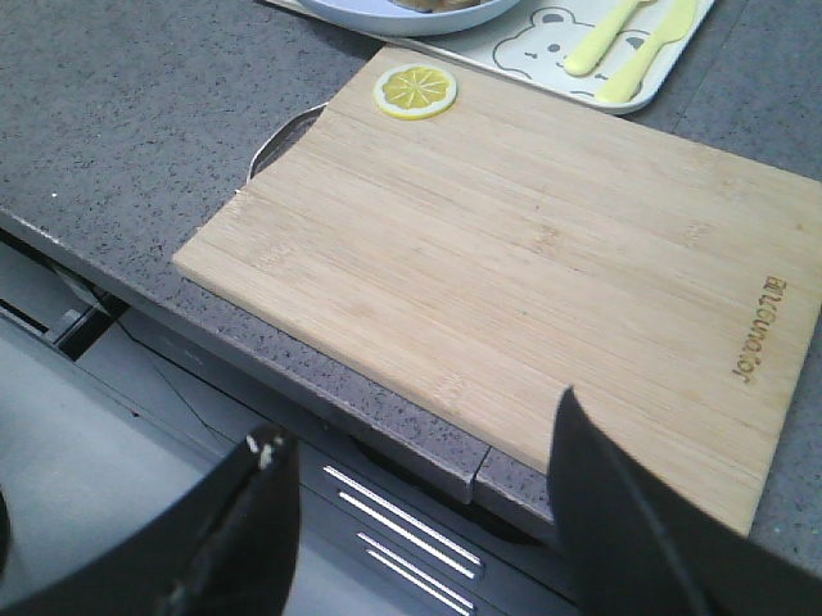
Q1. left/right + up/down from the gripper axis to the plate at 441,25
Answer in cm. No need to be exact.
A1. Right: 2 centimeters, then up: 9 centimeters

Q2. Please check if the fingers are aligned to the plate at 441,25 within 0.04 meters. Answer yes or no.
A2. No

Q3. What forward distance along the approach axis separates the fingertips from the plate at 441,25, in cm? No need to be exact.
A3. Around 41 centimeters

